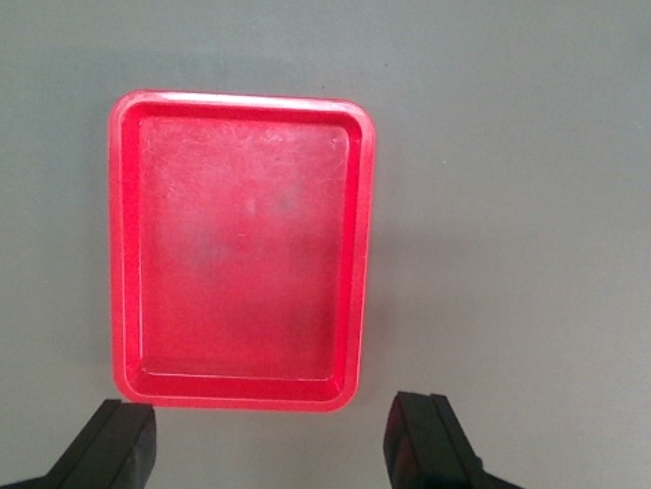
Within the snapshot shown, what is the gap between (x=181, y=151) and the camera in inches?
21.58

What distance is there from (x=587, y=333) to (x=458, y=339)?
14.9cm

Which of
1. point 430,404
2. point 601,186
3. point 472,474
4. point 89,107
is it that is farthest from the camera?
point 601,186

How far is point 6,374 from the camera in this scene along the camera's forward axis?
0.585 m

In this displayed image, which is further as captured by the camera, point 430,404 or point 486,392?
point 486,392

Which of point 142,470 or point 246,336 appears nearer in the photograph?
point 142,470

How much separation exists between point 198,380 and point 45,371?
0.175 metres

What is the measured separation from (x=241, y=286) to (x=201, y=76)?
0.742ft

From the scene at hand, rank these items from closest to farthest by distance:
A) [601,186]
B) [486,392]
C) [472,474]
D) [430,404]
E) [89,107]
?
1. [472,474]
2. [430,404]
3. [89,107]
4. [601,186]
5. [486,392]

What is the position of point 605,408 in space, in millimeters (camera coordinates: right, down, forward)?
(330, 194, 633)

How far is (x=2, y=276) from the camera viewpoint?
0.564 m

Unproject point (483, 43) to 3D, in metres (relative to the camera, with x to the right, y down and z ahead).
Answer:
(0.162, -0.207, 0.546)

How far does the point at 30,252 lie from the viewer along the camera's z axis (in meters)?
0.561

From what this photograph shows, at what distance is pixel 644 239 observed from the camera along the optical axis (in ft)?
1.954

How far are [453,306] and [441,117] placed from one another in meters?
0.208

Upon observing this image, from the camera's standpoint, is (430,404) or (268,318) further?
(268,318)

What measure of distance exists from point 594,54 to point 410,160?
0.719 feet

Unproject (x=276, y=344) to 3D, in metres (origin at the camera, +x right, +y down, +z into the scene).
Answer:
(-0.055, 0.112, 0.593)

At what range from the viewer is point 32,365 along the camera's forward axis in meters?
0.584

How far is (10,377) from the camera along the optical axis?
1.921 ft

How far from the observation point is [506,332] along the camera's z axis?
23.93 inches

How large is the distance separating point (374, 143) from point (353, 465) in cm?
37.6

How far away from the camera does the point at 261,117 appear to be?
1.776ft
